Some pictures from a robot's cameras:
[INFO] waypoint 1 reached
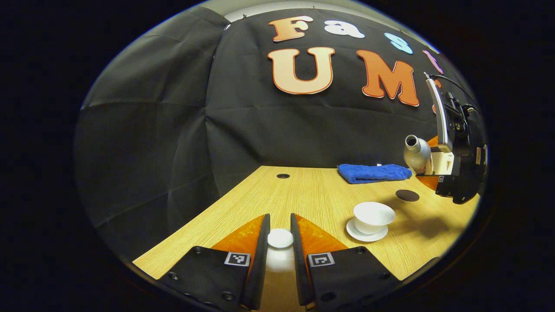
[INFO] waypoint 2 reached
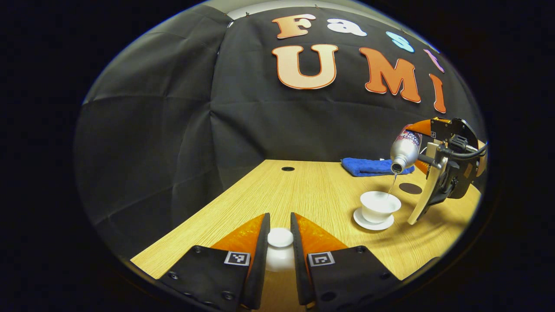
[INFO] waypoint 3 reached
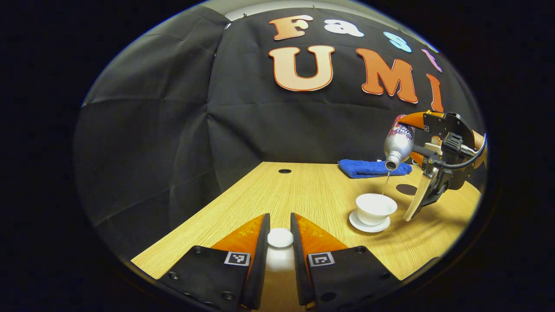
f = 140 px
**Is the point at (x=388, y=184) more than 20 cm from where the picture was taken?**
yep

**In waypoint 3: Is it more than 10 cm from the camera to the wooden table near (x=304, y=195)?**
yep

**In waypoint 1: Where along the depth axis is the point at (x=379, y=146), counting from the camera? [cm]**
54.0

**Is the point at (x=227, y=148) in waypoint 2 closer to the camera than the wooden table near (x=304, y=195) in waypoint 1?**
nope

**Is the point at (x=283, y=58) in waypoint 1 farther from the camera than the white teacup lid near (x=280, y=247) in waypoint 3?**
yep

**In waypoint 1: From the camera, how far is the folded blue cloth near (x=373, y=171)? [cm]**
46.4

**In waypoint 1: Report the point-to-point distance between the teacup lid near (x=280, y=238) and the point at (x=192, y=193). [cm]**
57.2

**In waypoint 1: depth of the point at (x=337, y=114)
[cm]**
54.3

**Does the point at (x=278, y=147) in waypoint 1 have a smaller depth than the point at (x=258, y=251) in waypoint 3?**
nope

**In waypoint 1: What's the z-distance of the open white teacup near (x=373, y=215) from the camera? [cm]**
19.3

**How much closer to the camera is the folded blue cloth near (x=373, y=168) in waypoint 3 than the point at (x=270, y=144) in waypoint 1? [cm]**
19.2

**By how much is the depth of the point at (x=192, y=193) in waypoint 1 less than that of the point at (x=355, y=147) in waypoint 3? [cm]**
7.7

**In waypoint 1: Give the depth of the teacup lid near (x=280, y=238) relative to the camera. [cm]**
9.7

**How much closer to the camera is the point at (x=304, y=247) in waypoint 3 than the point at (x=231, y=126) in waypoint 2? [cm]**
55.7

